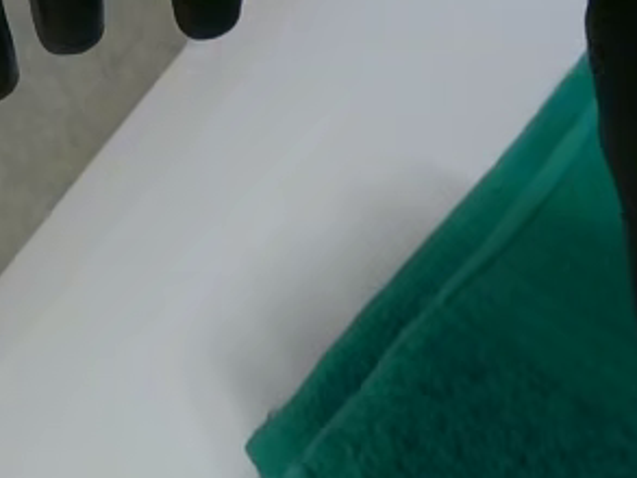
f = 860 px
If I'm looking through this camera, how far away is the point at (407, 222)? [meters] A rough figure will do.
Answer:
0.25 meters
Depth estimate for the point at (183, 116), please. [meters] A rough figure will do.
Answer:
0.50 meters
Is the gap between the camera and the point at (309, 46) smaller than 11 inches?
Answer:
Nope
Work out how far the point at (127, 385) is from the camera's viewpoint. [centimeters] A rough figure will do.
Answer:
33 centimeters
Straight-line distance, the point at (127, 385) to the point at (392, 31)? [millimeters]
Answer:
175 millimeters
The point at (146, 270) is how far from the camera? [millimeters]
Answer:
392 millimeters
